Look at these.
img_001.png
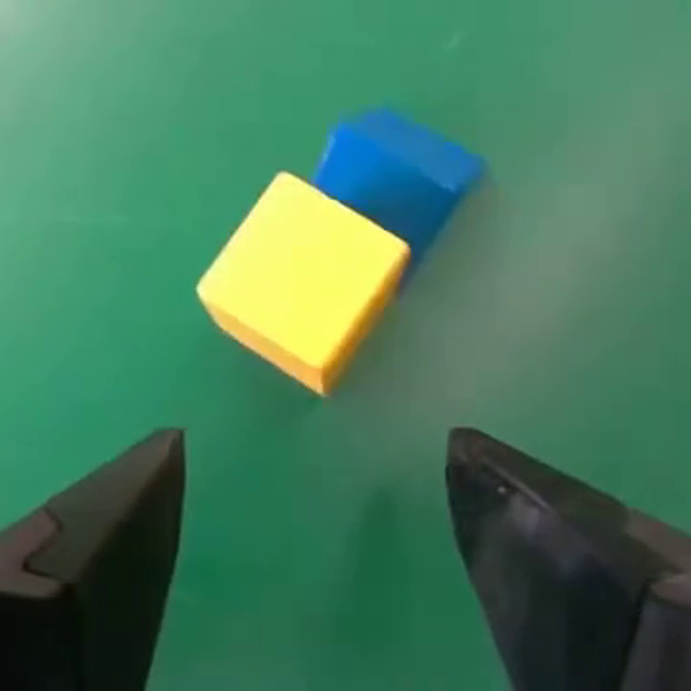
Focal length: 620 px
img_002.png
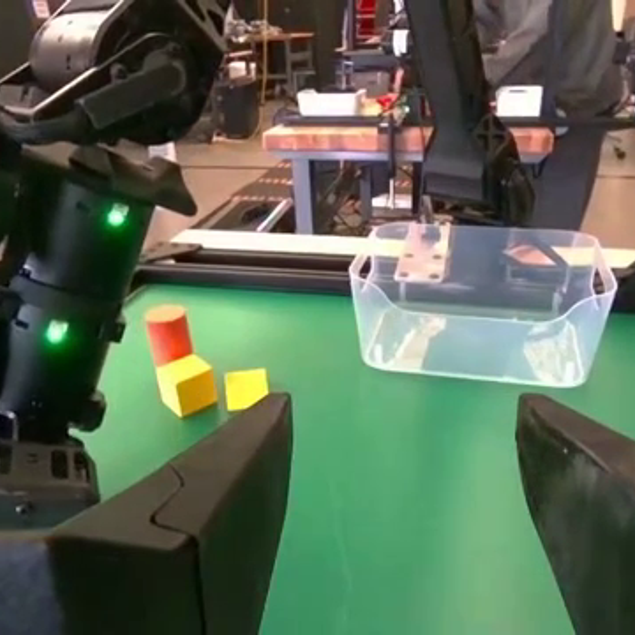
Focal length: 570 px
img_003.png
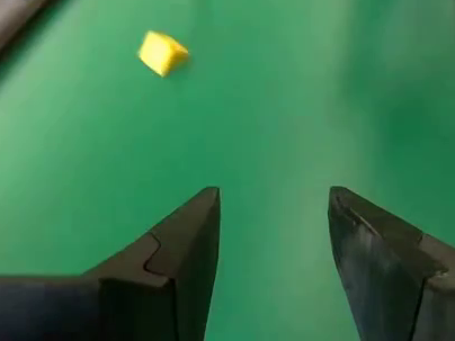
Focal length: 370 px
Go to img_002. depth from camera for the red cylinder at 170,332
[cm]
41.3 cm.
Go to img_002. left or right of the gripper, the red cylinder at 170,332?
left
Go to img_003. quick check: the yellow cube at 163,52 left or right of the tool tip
Left, as far as I can tell.
